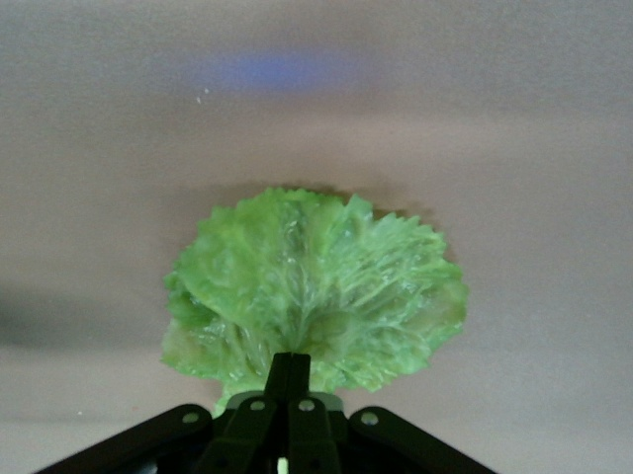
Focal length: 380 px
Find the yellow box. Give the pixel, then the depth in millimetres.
no yellow box in view
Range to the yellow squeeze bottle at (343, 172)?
not in this picture
Camera distance of the spot at (425, 19)?
roughly 100 millimeters
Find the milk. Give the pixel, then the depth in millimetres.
milk not visible
Tell me how far it is between the spot at (53, 39) and the spot at (380, 245).
roughly 118 millimeters
How far off is the leaf at (317, 280) from whoever took this picture?
roughly 138 millimeters
